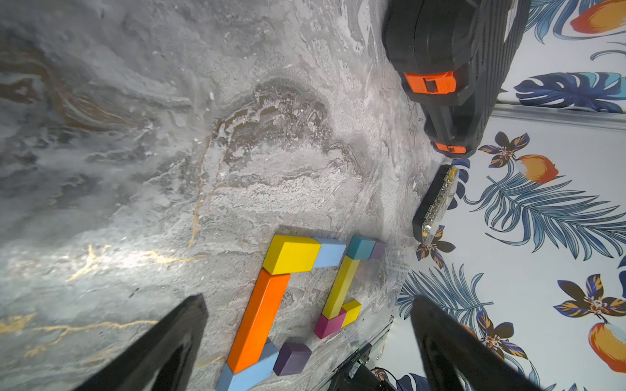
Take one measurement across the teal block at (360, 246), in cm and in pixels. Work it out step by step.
True span ≈ 3.5 cm
Edge pixels: (355, 260), (365, 237)
Span in pixels = √((365 − 355)² + (260 − 237)²) = 25 px
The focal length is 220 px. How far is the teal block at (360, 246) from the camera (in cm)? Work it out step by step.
Depth = focal length × true span / span in pixels = 220 × 3.5 / 25 = 30.8 cm
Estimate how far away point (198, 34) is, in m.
0.113
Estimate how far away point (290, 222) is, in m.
0.211
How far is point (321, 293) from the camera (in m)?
0.305
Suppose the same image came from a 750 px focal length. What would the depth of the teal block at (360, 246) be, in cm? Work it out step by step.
Depth = focal length × true span / span in pixels = 750 × 3.5 / 25 = 105.0 cm
